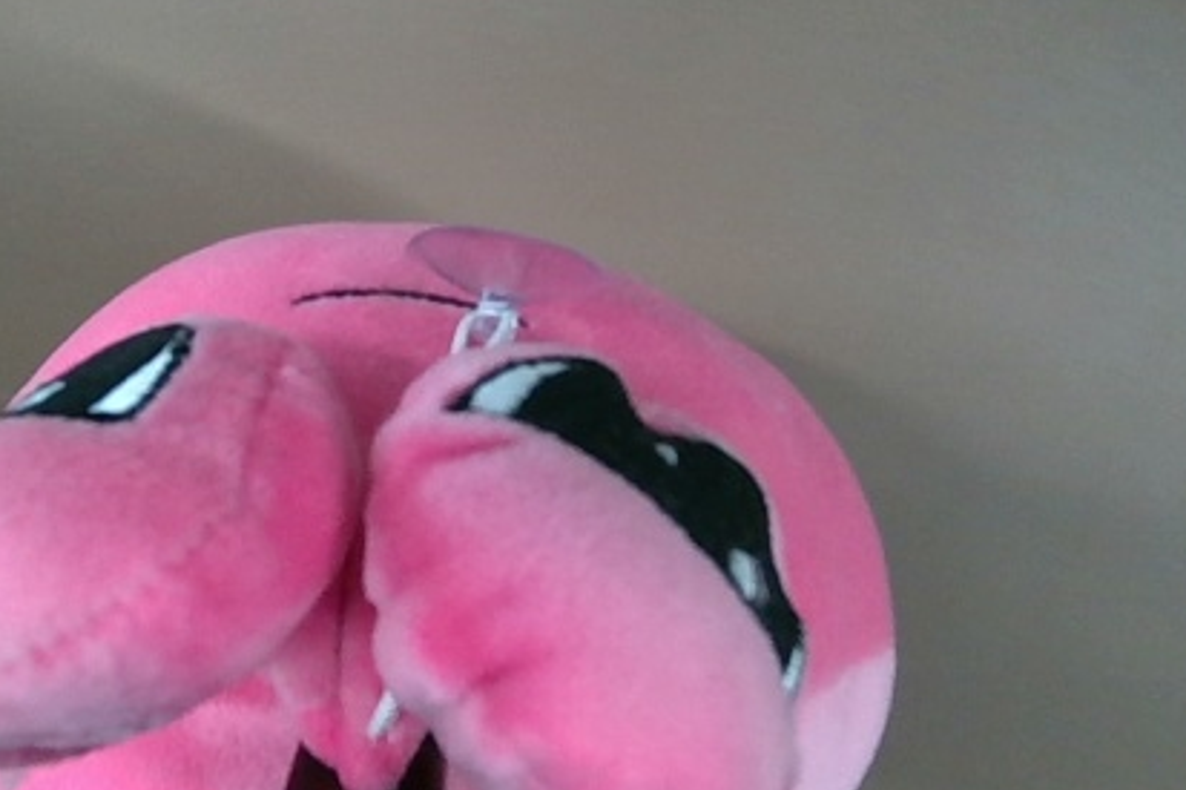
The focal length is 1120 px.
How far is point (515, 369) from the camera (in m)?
0.130
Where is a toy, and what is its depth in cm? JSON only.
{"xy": [363, 489], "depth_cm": 12.8}
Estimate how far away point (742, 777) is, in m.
0.101
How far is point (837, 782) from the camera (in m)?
0.184
